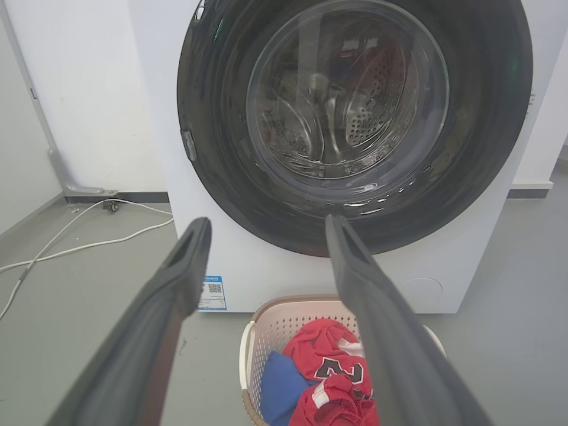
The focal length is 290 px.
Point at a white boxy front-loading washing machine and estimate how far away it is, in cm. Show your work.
Pixel: (340, 105)
Endpoints: (160, 156), (520, 156)
Size in pixels = 520 - 160 = 360 px
Real size ≈ 59.7 cm
Depth = focal length · real size / size in pixels = 290 · 59.7 / 360 = 48.1 cm
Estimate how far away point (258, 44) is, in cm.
39.9
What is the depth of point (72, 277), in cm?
85.2
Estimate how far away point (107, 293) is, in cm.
79.3
